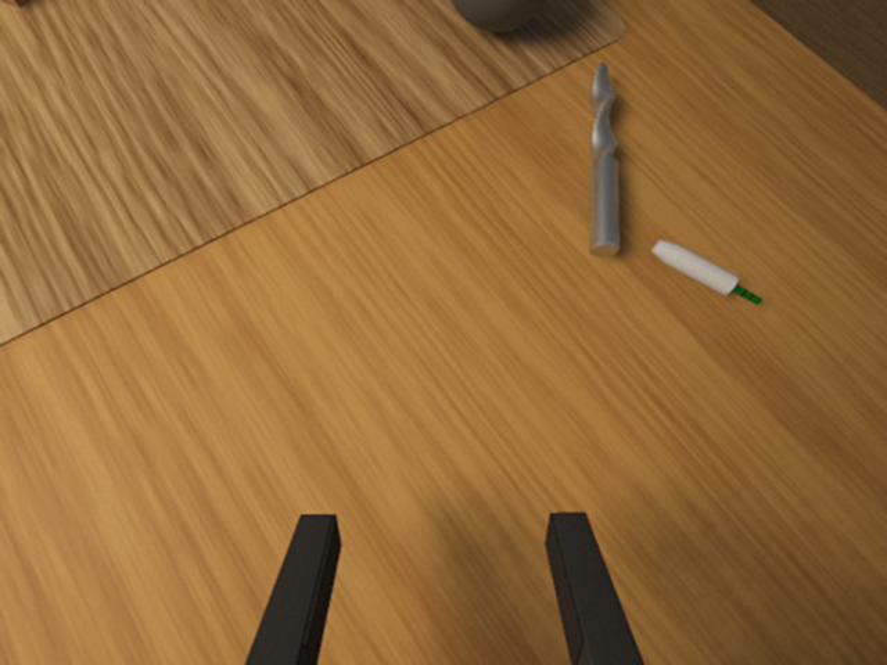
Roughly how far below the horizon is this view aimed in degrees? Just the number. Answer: 70
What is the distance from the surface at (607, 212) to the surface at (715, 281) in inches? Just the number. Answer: 2.2
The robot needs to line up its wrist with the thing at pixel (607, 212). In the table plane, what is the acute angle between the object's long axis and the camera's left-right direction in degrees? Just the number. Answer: 83
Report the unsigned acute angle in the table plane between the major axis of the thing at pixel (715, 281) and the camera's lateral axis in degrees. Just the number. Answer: 31
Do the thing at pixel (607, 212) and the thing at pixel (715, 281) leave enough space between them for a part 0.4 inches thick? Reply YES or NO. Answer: YES
